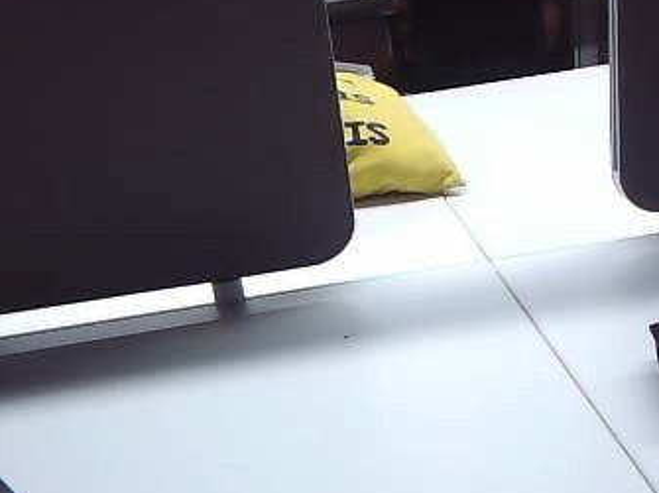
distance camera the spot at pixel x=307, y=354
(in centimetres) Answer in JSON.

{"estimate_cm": 58}

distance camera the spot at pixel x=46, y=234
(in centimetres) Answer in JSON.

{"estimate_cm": 64}

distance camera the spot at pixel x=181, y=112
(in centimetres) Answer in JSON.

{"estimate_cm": 62}

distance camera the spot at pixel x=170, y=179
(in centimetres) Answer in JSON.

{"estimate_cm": 63}

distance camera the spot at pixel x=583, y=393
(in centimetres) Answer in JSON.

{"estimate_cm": 48}

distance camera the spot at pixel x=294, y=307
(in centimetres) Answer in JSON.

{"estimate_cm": 65}

